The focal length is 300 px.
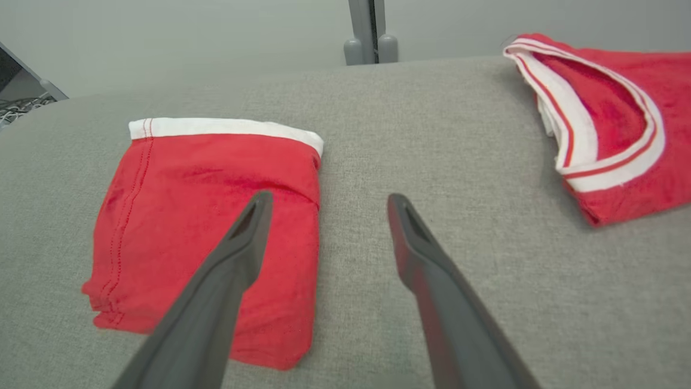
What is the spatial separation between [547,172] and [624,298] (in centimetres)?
8.9

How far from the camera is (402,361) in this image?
0.548ft

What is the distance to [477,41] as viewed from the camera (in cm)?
55.0

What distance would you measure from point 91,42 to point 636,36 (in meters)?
1.165

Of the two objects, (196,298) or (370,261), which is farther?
(370,261)

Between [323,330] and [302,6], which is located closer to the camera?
[323,330]

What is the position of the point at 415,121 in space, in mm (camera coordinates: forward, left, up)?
(264, -62, 66)

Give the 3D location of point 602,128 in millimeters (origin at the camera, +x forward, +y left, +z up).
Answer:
(198, -173, 45)

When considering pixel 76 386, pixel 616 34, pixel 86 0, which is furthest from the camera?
pixel 86 0

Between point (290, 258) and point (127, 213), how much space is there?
120mm

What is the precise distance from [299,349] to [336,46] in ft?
1.928

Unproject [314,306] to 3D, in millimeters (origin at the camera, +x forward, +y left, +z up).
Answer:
(188, 20, -71)

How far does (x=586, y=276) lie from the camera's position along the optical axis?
6.84 inches

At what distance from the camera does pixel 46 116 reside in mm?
432

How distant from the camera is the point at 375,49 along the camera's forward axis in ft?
1.988

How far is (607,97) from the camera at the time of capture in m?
0.211

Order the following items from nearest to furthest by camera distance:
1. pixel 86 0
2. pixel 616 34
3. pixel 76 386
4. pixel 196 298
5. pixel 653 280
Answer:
pixel 196 298
pixel 653 280
pixel 76 386
pixel 616 34
pixel 86 0

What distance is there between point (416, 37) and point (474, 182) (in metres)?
0.458

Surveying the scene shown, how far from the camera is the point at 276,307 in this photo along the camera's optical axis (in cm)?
16.3

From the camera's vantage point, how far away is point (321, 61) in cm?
62.9

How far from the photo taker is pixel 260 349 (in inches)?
6.18

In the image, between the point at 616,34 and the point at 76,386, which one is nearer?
the point at 76,386
